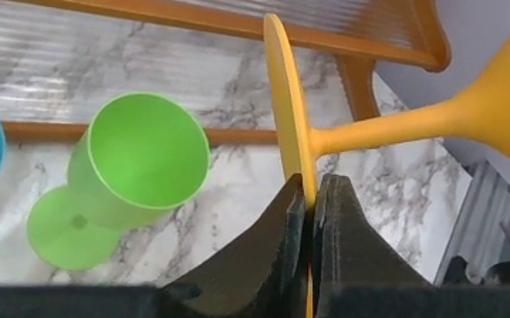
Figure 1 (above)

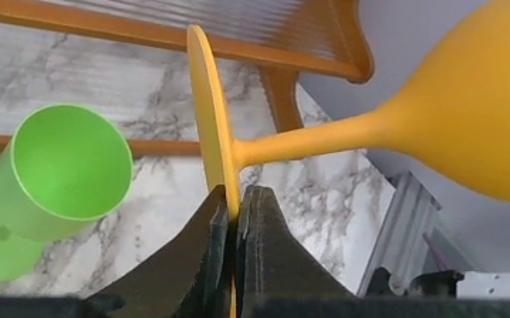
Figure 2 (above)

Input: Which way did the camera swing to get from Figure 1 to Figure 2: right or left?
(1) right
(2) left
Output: 1
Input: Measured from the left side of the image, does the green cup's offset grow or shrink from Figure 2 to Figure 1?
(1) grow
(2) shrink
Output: 1
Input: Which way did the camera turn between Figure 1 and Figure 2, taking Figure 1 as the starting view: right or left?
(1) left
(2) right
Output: 2
